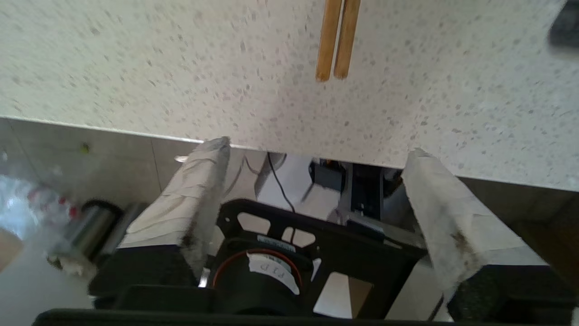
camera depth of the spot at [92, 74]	0.200 meters
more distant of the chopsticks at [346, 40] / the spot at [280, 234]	The spot at [280, 234]
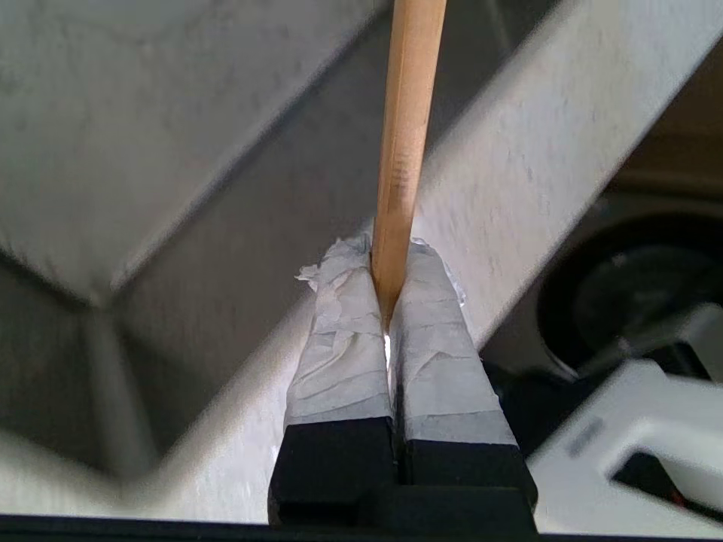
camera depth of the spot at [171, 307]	0.321 meters
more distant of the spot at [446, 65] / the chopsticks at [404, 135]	The spot at [446, 65]
